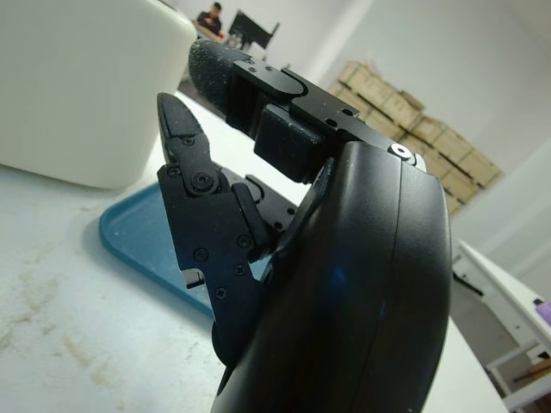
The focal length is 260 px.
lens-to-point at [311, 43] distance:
330 cm
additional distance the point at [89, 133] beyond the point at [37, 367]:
7 cm
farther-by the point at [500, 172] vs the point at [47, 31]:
300 cm
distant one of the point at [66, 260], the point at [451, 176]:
the point at [451, 176]
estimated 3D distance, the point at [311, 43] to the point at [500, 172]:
286 cm
